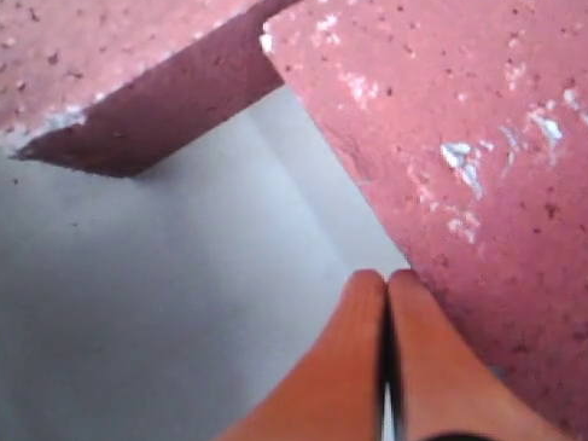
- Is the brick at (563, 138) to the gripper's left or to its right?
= right
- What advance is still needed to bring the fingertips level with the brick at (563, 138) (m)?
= 0.005
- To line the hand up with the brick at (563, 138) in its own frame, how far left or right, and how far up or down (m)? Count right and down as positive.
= [0.033, -0.036]
